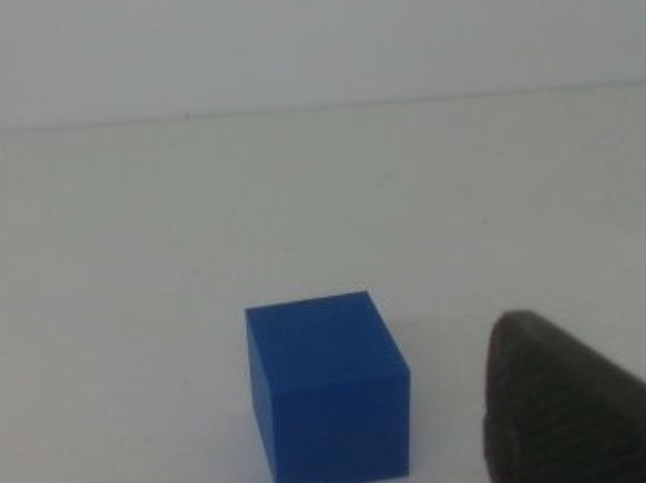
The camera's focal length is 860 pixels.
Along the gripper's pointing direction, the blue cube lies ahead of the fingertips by 0.153 meters.
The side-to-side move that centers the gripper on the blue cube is 0.037 meters to the right.
